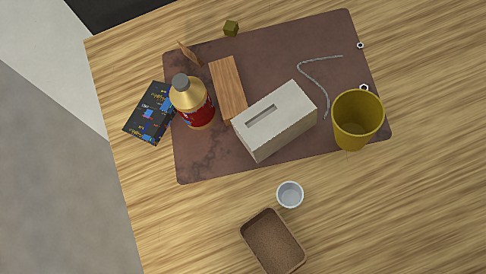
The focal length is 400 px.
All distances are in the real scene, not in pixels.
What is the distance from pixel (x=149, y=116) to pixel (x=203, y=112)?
approximately 13.5cm

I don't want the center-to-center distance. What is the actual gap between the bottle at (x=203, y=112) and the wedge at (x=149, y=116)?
approximately 1.5cm

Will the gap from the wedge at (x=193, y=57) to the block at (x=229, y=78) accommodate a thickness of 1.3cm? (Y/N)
Y

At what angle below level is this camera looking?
approximately 67 degrees

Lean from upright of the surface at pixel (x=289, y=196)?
approximately 90 degrees

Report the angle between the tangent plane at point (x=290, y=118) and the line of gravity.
approximately 90 degrees

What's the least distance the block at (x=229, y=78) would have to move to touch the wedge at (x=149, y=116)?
approximately 6.2cm

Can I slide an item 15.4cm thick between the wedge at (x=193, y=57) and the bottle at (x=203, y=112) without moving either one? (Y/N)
N

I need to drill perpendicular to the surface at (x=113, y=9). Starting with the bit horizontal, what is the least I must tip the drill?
approximately 0 degrees

